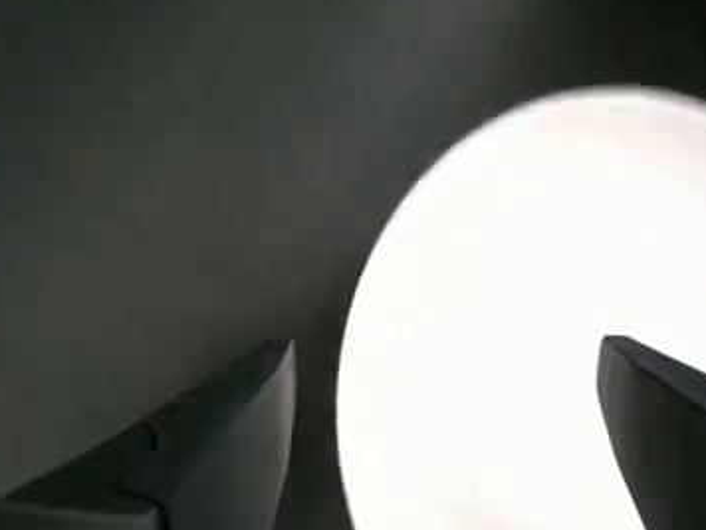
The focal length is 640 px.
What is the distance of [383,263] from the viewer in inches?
5.84

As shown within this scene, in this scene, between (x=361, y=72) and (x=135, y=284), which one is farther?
(x=361, y=72)

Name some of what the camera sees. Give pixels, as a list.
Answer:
- white bowl (566, 272)

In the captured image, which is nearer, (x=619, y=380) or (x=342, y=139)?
(x=619, y=380)

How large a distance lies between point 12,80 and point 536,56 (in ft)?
0.586

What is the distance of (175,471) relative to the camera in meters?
0.064

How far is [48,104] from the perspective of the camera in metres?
0.206

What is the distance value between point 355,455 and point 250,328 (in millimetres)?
72

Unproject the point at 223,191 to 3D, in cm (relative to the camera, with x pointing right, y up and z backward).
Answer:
(-4.2, 2.4, -21.0)

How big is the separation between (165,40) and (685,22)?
20.0cm

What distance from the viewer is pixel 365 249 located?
0.215 metres

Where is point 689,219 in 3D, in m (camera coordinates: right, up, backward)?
(0.099, 0.013, -0.183)

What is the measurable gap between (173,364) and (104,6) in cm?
11.9

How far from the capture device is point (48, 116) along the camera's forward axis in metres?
0.205

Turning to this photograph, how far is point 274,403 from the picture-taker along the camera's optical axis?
0.303ft

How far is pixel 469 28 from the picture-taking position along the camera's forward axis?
0.765 ft

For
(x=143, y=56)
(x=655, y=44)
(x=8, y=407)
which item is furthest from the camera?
(x=655, y=44)

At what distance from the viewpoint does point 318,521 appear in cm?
19.9
